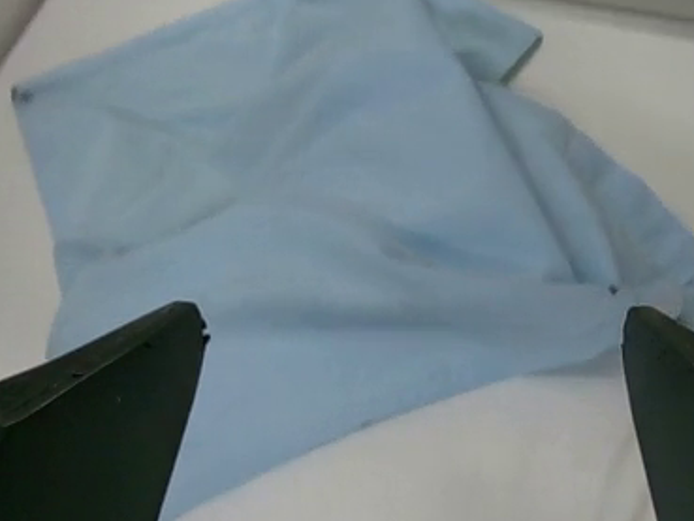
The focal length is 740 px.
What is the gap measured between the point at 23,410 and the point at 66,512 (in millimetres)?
18

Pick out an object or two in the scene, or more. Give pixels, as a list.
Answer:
- pillowcase [309, 213]

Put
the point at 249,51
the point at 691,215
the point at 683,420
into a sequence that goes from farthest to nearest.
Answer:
the point at 249,51 → the point at 691,215 → the point at 683,420

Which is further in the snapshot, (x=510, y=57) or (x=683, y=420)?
(x=510, y=57)

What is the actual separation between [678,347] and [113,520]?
3.56 inches

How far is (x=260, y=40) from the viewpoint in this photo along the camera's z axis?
671mm

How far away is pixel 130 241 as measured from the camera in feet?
1.97

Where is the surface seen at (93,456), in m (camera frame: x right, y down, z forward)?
(-0.035, 0.027, 0.110)

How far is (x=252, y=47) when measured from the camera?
67.0 cm

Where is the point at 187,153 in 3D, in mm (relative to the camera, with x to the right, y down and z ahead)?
(-131, -90, 630)

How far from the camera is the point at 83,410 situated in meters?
0.11

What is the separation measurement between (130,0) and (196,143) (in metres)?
0.22

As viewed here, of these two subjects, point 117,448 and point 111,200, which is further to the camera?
point 111,200

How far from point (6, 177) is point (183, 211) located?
0.22 metres

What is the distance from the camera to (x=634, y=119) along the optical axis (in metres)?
0.53

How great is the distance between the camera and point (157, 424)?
0.435 ft

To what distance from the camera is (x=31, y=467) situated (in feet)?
0.31

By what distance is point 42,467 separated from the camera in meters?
0.10
